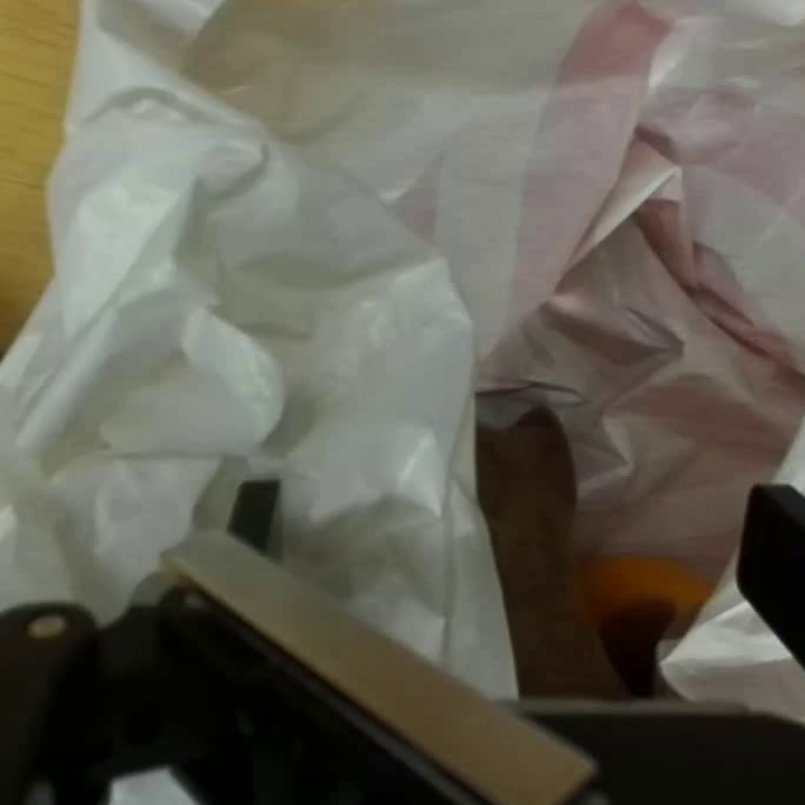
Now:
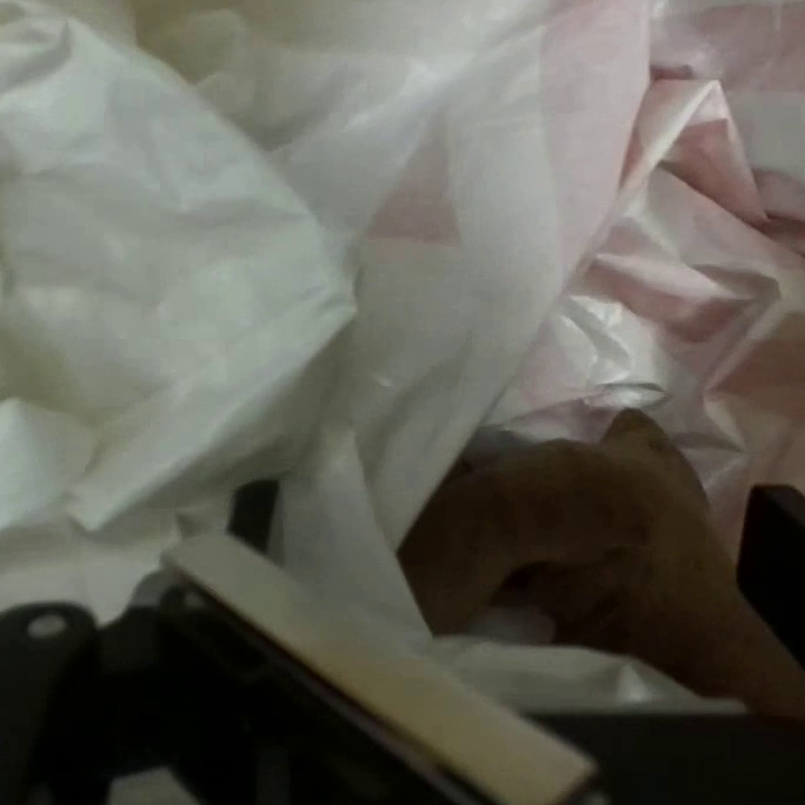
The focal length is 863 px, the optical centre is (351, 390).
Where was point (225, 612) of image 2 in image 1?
on the gripper
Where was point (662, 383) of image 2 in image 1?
[580, 389]
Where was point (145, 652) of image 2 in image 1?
on the gripper
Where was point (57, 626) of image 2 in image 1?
on the gripper
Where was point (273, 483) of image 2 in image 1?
on the gripper
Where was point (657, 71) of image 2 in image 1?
[633, 139]
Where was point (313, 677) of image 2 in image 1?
on the gripper
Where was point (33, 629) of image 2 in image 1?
on the gripper
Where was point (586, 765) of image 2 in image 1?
on the gripper
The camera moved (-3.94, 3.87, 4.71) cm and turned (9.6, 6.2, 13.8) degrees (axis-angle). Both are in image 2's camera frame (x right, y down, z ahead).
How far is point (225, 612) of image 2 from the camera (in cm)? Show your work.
Same point in image 1: it moves with the camera, so can't triangulate
Depth ≈ 10.6 cm
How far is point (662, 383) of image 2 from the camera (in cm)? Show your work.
Same point in image 1: (580, 389)
Lens distortion: small
With the camera's turn undone = (580, 389) rotated by (-9.6, -6.2, -13.8) degrees = (495, 489)
Disparity in x = 495 − 662 = -167 px
Pixels from centre = 495 − 351 = 144 px
Depth = (focal length × move right − pixels from centre × move ahead) / disparity = (863 × (-3.94) − 144 × 4.71) / (-167) = (-3400.22 − 678.24) / (-167) = -4078.46 / (-167) = 24.4 cm
